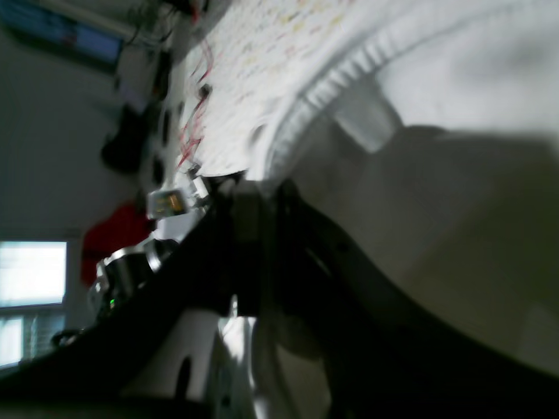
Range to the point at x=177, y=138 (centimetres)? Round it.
58 cm
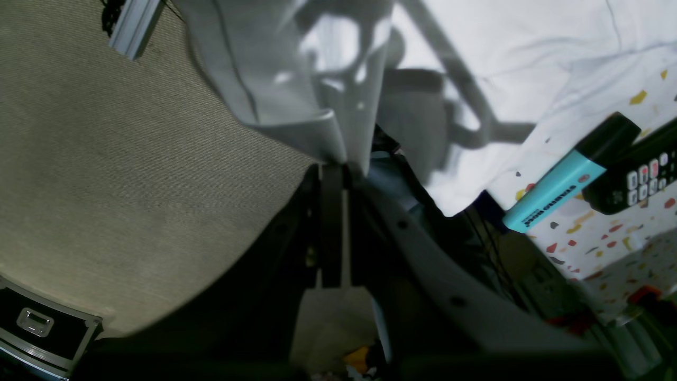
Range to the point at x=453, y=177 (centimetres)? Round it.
21 cm
